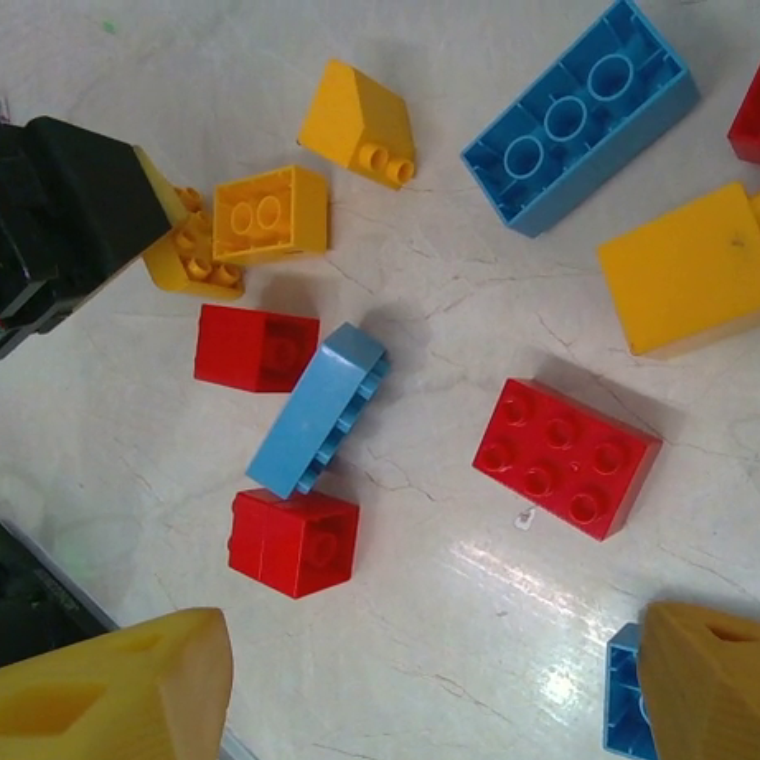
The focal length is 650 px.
Question: Moving from the yellow block near [696, 276] to the small red cube near [249, 350], does the horizontal pixel coordinate increase?
Answer: no

Question: Reading the picture as a north-up map, is the blue brick near [619, 89] further north than the small red cube near [249, 350]?
Answer: yes

Question: If I widen the canvas only on the side where the blue brick near [619, 89] lies relative to the gripper, do I extend the right or left edge?
Answer: right

Question: If the gripper swept sideways toward the blue brick near [619, 89], which of its sides, left or right, would the gripper reach first, as seen from the camera?
Answer: left

Question: Looking from the camera, should the label 'the small red cube near [249, 350] is on the right of the yellow block near [696, 276]' be rejected?
Answer: yes

Question: If the yellow block near [696, 276] and the small red cube near [249, 350] swapped places, would the yellow block near [696, 276] end up farther from the camera than it is now?
Answer: yes

